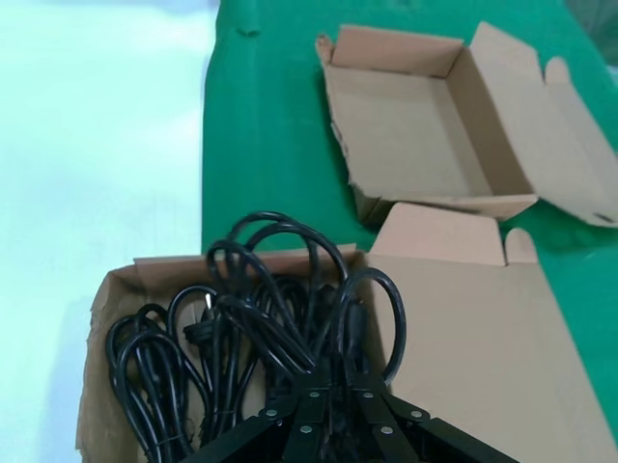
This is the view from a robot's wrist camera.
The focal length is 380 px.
pixel x=601, y=411 distance from lens - 350 millimeters
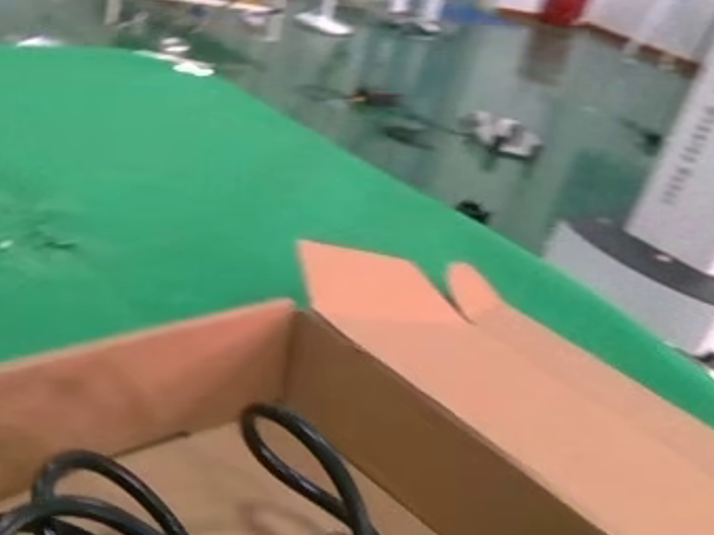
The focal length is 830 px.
pixel x=500, y=220 distance from lens - 3110 millimeters
